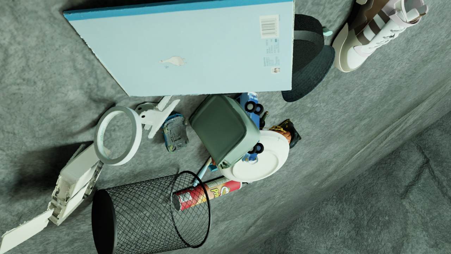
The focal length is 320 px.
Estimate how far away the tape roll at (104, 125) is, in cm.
50.0
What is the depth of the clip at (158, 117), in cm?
55.8
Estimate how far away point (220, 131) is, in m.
0.602
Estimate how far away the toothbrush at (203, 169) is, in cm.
86.7
